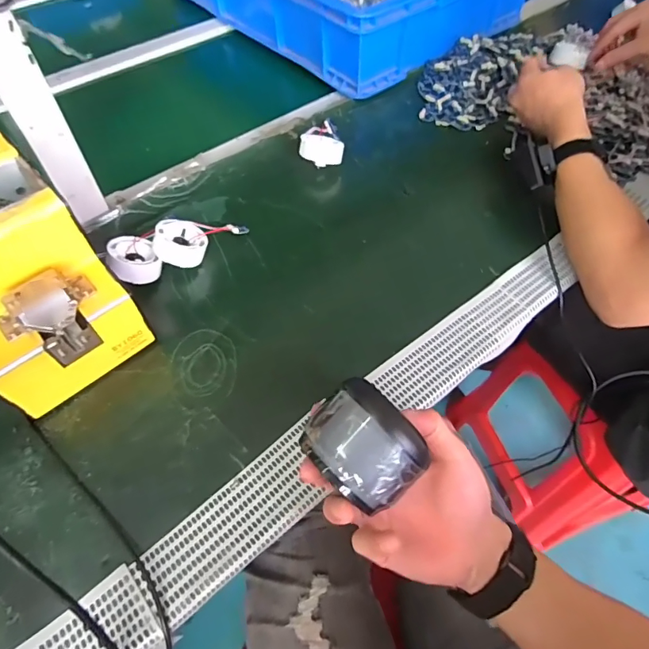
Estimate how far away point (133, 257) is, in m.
0.464
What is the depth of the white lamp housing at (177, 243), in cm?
49.4
